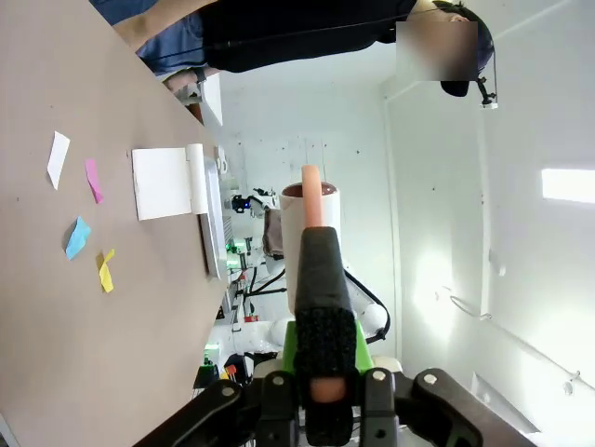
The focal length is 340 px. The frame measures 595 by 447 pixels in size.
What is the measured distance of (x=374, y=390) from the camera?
3.44 inches

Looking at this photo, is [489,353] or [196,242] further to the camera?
[489,353]

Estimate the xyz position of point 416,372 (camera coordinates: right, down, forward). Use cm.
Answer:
(144.2, 173.8, 365.6)

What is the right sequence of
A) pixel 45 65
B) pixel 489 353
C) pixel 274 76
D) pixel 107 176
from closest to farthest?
pixel 45 65 → pixel 107 176 → pixel 489 353 → pixel 274 76

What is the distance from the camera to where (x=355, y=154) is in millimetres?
3951

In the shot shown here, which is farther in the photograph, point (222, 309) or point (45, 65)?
point (222, 309)

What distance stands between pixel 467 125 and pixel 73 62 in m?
2.753

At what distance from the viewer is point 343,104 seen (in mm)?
3913

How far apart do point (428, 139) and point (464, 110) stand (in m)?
0.653

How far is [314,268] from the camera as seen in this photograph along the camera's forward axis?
12.7cm

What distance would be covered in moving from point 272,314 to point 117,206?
3.541 metres

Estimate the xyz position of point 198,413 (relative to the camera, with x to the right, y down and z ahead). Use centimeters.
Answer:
(-2.7, 5.0, 8.0)

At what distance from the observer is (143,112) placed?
49.2 cm

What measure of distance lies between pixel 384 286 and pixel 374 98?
2.351m

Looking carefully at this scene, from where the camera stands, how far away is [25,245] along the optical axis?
0.633 ft

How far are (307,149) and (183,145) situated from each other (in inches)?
128.75

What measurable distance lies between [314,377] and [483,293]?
2731mm

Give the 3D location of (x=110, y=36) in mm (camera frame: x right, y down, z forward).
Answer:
(-245, -251, 342)

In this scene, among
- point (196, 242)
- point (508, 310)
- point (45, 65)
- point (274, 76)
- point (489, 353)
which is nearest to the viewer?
point (45, 65)

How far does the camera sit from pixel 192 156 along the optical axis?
1.590ft

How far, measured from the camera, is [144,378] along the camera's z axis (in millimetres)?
376

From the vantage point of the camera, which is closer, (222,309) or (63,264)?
(63,264)

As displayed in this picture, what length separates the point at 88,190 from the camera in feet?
0.995
